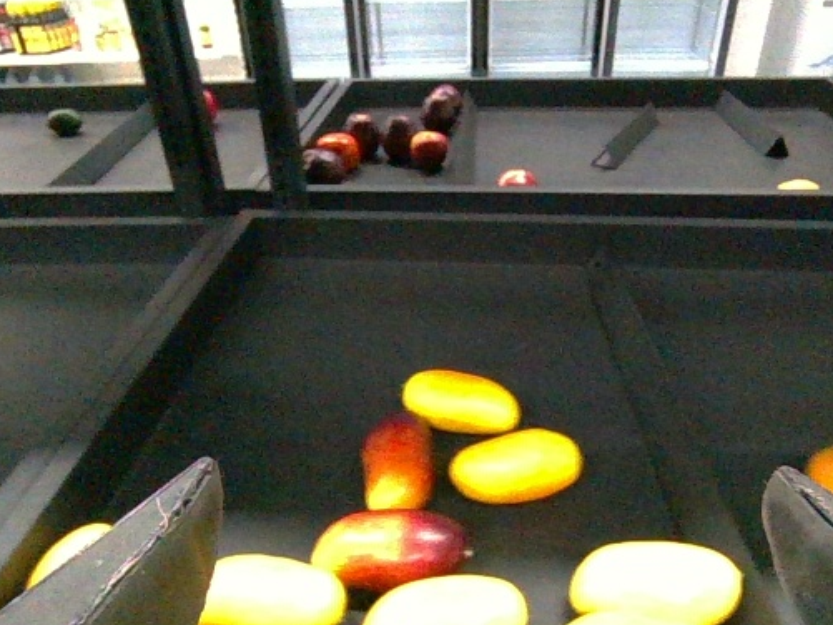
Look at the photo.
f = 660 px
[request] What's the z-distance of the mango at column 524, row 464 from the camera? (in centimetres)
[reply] 58.1 centimetres
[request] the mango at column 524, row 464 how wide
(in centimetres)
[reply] 6.2 centimetres
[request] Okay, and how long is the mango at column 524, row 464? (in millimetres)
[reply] 116 millimetres
